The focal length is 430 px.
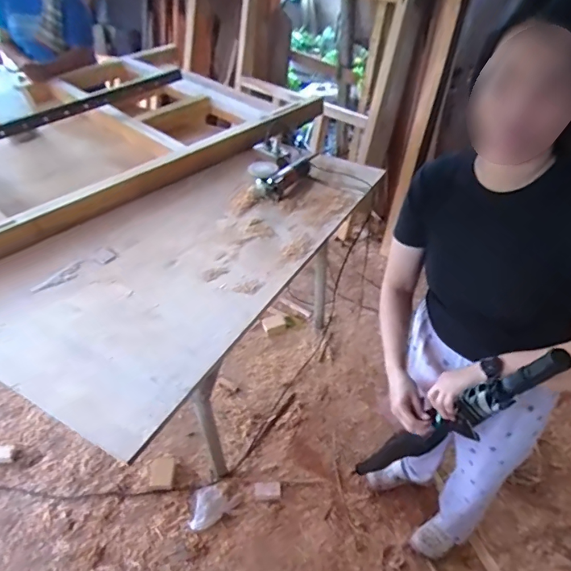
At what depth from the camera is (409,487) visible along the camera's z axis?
150.8 cm

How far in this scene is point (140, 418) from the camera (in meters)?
0.82

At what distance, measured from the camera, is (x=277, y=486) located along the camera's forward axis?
1.54m

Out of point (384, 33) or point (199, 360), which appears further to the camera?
point (384, 33)

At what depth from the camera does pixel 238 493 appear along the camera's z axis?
4.957 ft

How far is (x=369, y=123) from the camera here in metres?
2.28

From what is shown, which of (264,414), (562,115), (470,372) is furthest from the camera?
(264,414)

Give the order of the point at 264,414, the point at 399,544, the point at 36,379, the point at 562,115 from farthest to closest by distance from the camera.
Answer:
the point at 264,414 > the point at 399,544 > the point at 36,379 > the point at 562,115

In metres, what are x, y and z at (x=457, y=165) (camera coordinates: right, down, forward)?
(0.330, -0.230, 0.824)

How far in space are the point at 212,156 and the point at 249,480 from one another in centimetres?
114.7

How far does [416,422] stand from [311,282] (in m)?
1.50

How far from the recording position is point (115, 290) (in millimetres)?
1090

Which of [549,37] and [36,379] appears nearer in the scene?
[549,37]

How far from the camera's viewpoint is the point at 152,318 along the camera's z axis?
1019 millimetres

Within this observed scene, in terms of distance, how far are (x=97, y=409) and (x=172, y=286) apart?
35.9cm

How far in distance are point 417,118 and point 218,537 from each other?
1.98 metres

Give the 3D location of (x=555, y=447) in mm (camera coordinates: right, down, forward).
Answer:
(1034, 619, 1600)

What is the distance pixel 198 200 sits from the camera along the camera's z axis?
4.531 feet

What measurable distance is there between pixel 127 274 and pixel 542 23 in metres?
0.98

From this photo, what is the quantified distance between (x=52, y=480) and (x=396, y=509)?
1.23 meters

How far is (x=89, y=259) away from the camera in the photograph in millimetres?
1162

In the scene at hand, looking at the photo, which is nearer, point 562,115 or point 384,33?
point 562,115

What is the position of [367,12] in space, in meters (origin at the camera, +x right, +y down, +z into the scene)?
(0.447, -1.479, 2.374)
